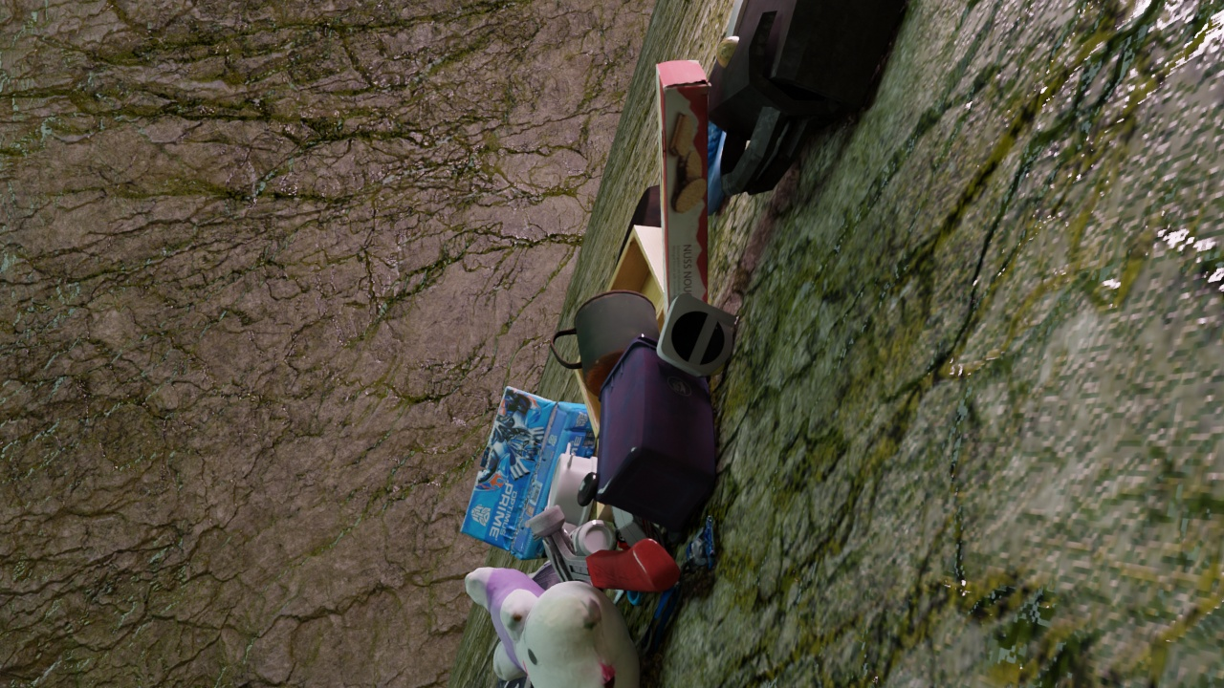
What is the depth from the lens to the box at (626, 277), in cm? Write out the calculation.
Edge pixels: (660, 227), (592, 514)
Physical span across the line of sight ≈ 34.3 cm
Span in pixels = √((660 - 592)² + (514 - 227)²) = 295 px
Focal length ≈ 880 px
Distance = focal length × physical span / span in pixels = 880 × 34.3 / 295 = 102.3 cm
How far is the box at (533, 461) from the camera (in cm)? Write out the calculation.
Edge pixels: (571, 402), (518, 559)
Physical span across the line of sight ≈ 24.9 cm
Span in pixels = √((571 - 518)² + (559 - 402)²) = 166 px
Distance = focal length × physical span / span in pixels = 880 × 24.9 / 166 = 132.0 cm
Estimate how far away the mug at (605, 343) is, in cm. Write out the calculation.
Edge pixels: (566, 368), (643, 295)
Physical span across the line of sight ≈ 10.6 cm
Span in pixels = √((643 - 566)² + (368 - 295)²) = 106 px
Distance = focal length × physical span / span in pixels = 880 × 10.6 / 106 = 88.0 cm
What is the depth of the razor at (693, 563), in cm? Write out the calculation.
Edge pixels: (716, 531), (640, 646)
Physical span across the line of sight ≈ 10.8 cm
Span in pixels = √((716 - 640)² + (646 - 531)²) = 138 px
Distance = focal length × physical span / span in pixels = 880 × 10.8 / 138 = 68.9 cm
